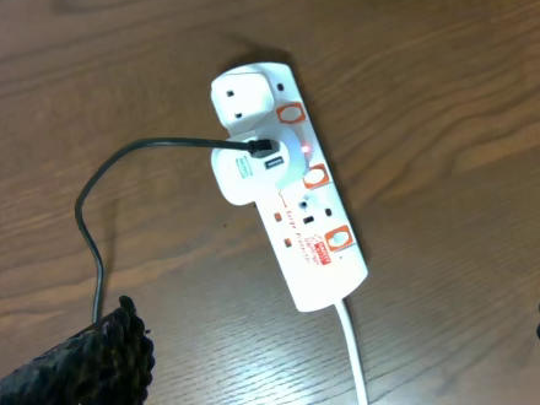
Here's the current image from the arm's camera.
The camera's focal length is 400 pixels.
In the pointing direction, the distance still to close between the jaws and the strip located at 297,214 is 21 centimetres.
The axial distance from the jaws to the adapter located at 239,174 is 19 centimetres.
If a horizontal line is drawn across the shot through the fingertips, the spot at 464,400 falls below it.
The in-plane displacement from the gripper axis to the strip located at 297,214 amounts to 3 centimetres left and 9 centimetres down.
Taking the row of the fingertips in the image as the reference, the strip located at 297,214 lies above it.
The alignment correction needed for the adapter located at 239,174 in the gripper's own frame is 7 centimetres left and 4 centimetres down.
